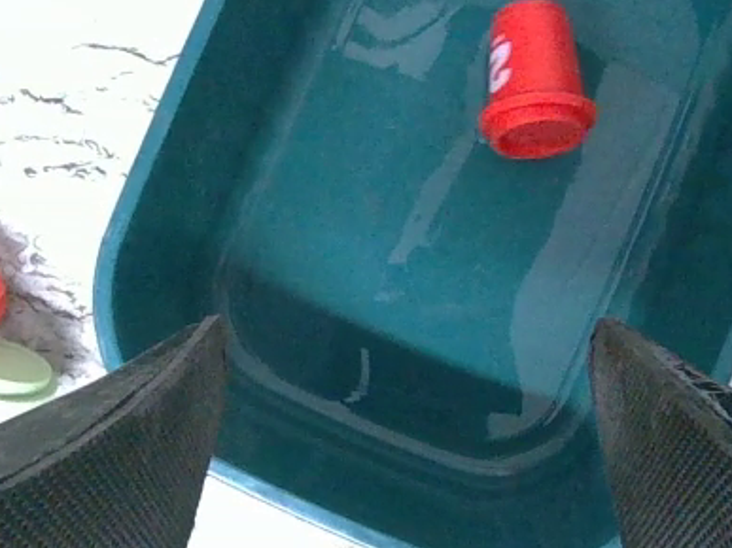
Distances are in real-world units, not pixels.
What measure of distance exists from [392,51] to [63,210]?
12.9 centimetres

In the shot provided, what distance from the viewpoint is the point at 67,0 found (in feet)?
0.88

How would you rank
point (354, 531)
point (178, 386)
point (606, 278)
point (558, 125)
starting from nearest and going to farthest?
point (178, 386) < point (354, 531) < point (558, 125) < point (606, 278)

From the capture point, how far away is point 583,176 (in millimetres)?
249

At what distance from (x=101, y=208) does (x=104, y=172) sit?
0.01 m

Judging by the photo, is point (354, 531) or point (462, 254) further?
point (462, 254)

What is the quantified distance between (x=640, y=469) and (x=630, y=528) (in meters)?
0.01

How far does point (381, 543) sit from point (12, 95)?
0.20 meters

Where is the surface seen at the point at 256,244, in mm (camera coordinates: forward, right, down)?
(258, -37, -10)

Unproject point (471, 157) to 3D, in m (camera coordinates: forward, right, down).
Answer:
(0.252, 0.036, -0.040)

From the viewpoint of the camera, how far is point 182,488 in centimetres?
12.4

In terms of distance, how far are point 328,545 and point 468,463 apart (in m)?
0.06

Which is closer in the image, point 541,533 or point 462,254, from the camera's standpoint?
point 541,533

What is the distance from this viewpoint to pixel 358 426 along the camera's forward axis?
0.25 meters

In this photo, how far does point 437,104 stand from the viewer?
0.25m

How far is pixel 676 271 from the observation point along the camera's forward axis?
0.23 metres

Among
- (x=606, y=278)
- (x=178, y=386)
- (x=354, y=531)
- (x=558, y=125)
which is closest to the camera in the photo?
(x=178, y=386)

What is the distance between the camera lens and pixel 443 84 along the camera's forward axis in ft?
0.83

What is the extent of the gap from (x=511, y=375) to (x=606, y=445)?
4.58 inches

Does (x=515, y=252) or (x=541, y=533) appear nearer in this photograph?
(x=541, y=533)

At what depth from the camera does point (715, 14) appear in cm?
24.4

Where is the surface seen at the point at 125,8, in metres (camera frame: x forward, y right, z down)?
(0.267, -0.085, -0.095)

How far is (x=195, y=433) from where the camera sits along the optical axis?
0.430 feet
